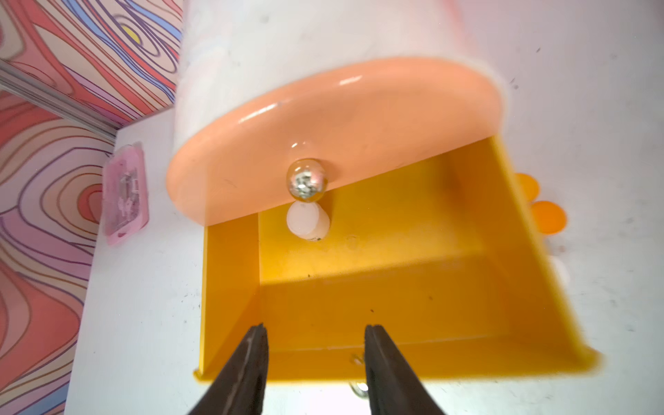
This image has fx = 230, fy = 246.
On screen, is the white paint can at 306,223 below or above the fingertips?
Above

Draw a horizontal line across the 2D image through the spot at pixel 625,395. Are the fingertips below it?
No

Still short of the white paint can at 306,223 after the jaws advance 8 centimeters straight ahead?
Yes

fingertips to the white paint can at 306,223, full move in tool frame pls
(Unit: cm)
left 1.4, down 2.1, forward 12.3

